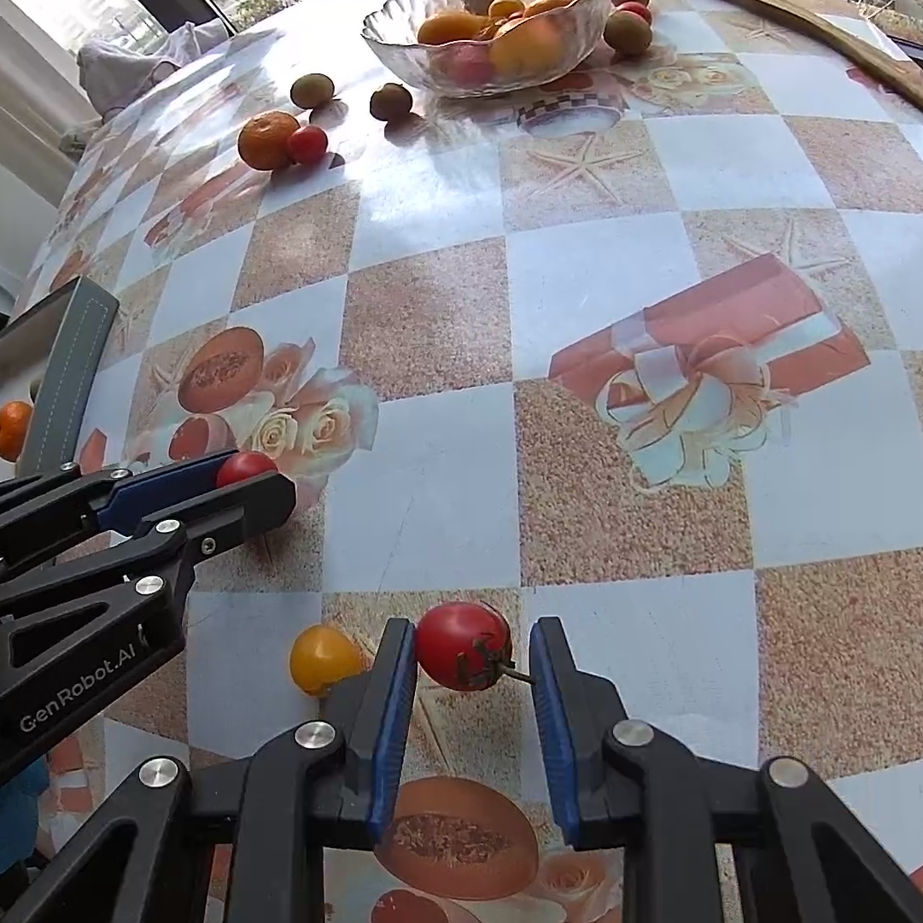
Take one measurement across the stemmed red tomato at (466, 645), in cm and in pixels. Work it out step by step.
Actual size: about 2.2 cm
Opposite edges: (456, 601), (478, 691)
Apparent size = sqrt((478 - 456)^2 + (691 - 601)^2) = 93 px
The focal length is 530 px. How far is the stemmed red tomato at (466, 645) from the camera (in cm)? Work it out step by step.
Depth = focal length * actual size / apparent size = 530 * 2.2 / 93 = 12.5 cm
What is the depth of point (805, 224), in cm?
14.2
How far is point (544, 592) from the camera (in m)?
0.14
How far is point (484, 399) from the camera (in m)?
0.16
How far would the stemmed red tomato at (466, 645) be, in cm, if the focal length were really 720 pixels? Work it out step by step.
Depth = focal length * actual size / apparent size = 720 * 2.2 / 93 = 17.0 cm
